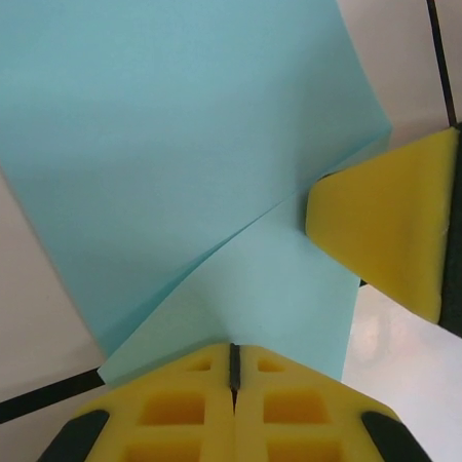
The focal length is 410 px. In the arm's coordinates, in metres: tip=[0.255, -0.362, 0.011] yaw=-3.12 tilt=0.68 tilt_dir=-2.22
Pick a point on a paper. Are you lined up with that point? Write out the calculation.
Paper: at (152, 107)
Where the gripper would land if lowered straight down: (228, 361)
Error right in the picture ≈ -0.020 m
Error up in the picture ≈ 0.058 m
Picture right, in the arm's axes = (cos(yaw), sin(yaw)) = (cos(-3.12), sin(-3.12)) = (-1.000, -0.022)
Picture up, in the arm's axes = (-sin(yaw), cos(yaw)) = (0.022, -1.000)
Move = error right × picture right + error up × picture up = -0.020 × (-1.000, -0.022) + 0.058 × (0.022, -1.000) = (0.021, -0.058) m
New position = tip + move = (0.255, -0.362) + (0.021, -0.058) = (0.276, -0.420) m
Distance to move = √(0.021² + (-0.058)²) = 0.062 m
Lined up (within 0.02 m)? 0.062 ≥ 0.02, so no
